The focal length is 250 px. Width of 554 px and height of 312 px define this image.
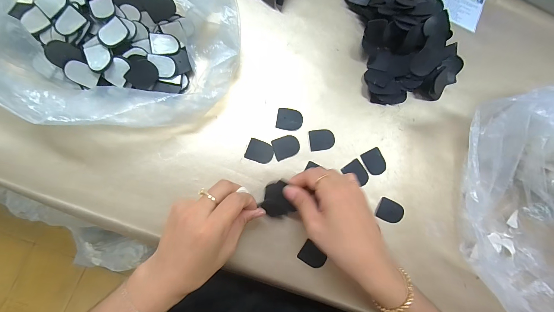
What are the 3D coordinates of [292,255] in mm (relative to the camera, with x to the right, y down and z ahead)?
(19, 125, 308)

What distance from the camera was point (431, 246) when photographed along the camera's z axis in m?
0.325

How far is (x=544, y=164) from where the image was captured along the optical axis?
0.305m

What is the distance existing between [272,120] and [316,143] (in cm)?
6.6

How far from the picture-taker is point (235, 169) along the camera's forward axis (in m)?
0.308

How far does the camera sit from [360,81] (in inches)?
13.41

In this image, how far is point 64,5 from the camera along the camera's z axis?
27.6 centimetres

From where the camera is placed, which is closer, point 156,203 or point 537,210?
point 156,203

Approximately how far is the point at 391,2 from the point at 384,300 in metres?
0.357

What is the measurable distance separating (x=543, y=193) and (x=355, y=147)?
237mm

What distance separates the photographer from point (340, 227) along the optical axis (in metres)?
0.231

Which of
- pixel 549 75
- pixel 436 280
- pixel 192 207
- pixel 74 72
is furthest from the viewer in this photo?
pixel 549 75

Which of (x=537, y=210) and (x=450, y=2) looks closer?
(x=537, y=210)

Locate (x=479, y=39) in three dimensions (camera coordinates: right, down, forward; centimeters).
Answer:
(30.6, -17.5, 36.9)

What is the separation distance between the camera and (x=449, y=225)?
332mm

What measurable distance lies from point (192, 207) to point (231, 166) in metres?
0.089

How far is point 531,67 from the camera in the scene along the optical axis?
1.207 ft

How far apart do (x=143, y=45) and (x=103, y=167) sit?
0.497 feet

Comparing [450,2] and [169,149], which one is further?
[450,2]

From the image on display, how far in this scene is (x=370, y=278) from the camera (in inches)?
8.89

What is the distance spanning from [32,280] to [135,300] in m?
1.104

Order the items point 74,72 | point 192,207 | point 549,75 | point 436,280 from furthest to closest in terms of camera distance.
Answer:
point 549,75, point 436,280, point 74,72, point 192,207

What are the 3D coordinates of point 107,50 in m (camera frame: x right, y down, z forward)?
(-0.190, -0.118, 0.276)
